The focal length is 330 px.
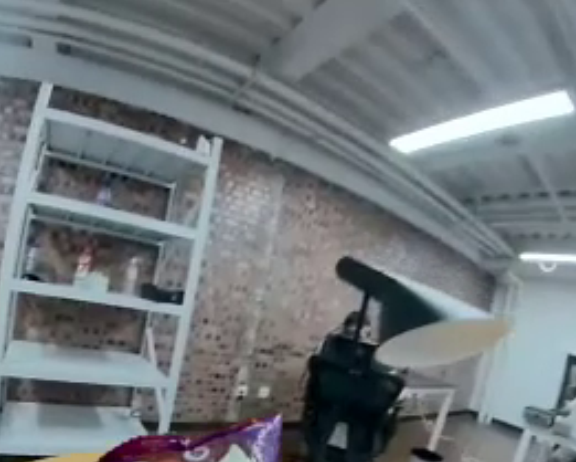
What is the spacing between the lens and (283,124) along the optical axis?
9.537 feet

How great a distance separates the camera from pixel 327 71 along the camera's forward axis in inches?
105.56

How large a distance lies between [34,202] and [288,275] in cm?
203.4

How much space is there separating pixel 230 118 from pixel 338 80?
0.901 metres

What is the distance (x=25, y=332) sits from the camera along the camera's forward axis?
157.7cm

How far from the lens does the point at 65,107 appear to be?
1933 millimetres

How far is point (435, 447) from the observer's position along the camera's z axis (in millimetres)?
3035

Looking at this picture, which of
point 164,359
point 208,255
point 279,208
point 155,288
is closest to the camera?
point 155,288

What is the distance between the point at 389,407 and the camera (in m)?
1.622

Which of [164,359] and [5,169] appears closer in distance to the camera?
[5,169]

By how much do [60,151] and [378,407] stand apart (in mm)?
2364

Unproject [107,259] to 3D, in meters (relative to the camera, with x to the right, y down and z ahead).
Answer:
(-1.162, 0.145, 1.965)

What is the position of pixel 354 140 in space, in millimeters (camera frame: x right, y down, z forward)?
(550, -741, 2913)

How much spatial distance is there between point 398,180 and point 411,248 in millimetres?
1001

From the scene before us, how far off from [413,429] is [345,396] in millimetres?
2648

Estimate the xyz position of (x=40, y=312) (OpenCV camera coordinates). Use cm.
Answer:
(-152.9, 45.0, 166.0)

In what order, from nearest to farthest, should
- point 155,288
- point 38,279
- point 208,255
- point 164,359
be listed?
point 38,279 < point 155,288 < point 164,359 < point 208,255

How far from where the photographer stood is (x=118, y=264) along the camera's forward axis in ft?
6.583

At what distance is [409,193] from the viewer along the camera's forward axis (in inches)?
148.37

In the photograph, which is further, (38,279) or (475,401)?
(475,401)

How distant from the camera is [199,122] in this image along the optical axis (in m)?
2.483

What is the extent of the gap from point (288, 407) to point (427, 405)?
251.4 cm

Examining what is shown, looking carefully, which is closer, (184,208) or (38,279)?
(38,279)
